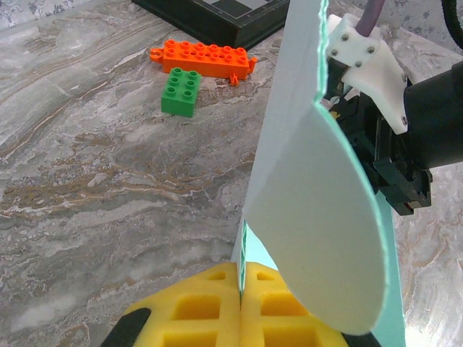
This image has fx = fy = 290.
Question: which direction should the robot hand go, and how much, to face the green brick @ <182, 86> straight on
Answer in cm. Reply in plain English.
Answer: Relative to where the gripper currently aims, the green brick @ <182, 86> lies 5.6 centimeters left and 2.9 centimeters up.

Question: which direction should the robot hand go, and how much, to face the orange brick @ <211, 61> straight on
Answer in cm. Reply in plain English.
Answer: Relative to where the gripper currently aims, the orange brick @ <211, 61> lies 3.1 centimeters left and 4.9 centimeters up.

Question: After a 20 centimeters push forward along its pointing axis, is the end effector still shy of the orange brick @ <211, 61>?
Answer: Yes

Question: How much approach distance remains between the fingertips and the green brick @ <182, 86> in cm? Reply in plain English.
Answer: To be level with the green brick @ <182, 86>, the gripper must still advance 22.3 centimeters.

